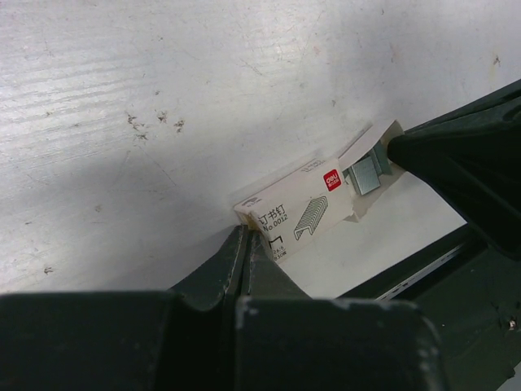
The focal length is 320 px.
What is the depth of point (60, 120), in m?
0.115
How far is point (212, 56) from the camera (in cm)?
13.6
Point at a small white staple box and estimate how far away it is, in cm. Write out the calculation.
Pixel: (310, 199)
Opposite edges: (282, 178), (316, 236)
Size in pixels = √((316 - 282)² + (236 - 178)²) = 67 px
Real size ≈ 3.1 cm
Depth = focal length · real size / size in pixels = 320 · 3.1 / 67 = 14.8 cm
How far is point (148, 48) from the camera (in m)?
0.125
